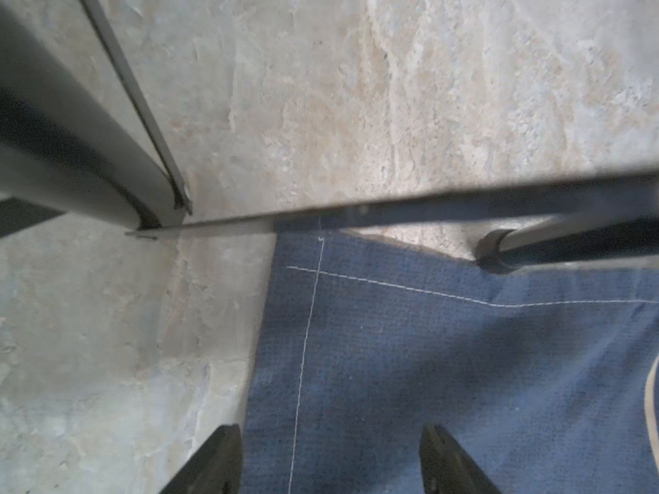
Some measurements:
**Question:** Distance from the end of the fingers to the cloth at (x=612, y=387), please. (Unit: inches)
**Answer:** Something like 6.4 inches.

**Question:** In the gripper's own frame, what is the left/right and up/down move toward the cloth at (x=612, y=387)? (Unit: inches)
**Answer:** The gripper should go 5.7 inches to the right and 1.9 inches down.

